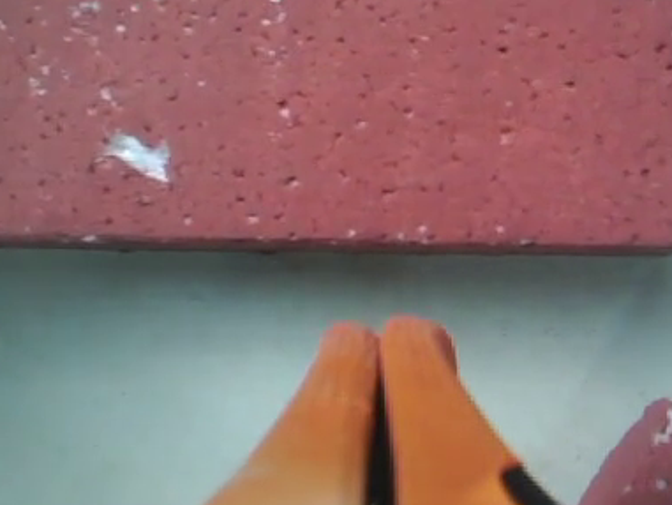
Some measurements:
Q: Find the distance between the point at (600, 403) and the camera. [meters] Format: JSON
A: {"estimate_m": 0.219}
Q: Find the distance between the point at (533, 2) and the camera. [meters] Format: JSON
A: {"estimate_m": 0.180}
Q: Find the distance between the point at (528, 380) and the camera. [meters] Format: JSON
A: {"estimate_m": 0.224}
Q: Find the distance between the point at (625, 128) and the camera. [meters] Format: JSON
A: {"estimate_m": 0.174}
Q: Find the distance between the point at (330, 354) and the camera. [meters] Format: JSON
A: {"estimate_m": 0.106}
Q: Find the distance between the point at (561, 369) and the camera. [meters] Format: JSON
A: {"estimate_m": 0.222}
